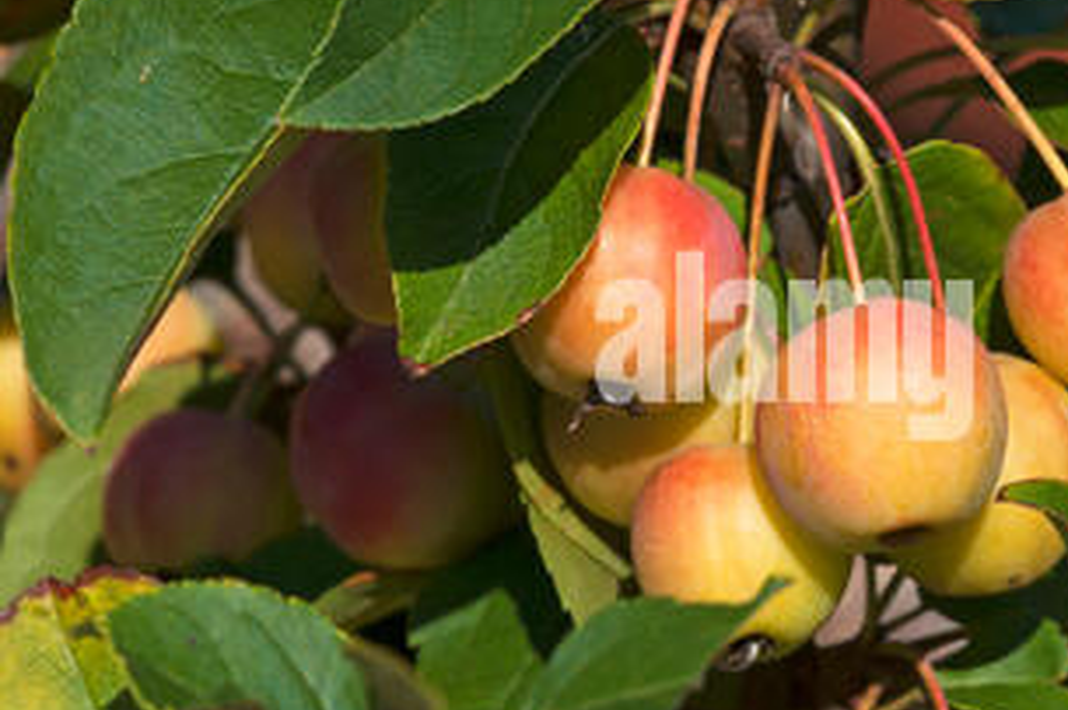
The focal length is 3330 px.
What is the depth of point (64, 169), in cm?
39.2
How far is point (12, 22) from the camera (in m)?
0.523
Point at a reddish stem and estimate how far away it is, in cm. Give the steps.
Pixel: (754, 257)
Opposite edges: (744, 442), (772, 85)
Size in the image = sqrt((772 - 744)^2 + (442 - 85)^2) = 358 px
Actual size: about 4.5 cm
Distance from the camera = focal length * actual size / size in the image = 3330 * 4.5 / 358 = 41.9 cm
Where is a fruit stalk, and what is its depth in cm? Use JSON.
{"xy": [947, 33], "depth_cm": 43.0}
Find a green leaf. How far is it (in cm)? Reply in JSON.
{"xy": [159, 124], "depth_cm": 39.4}
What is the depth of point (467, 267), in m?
0.397
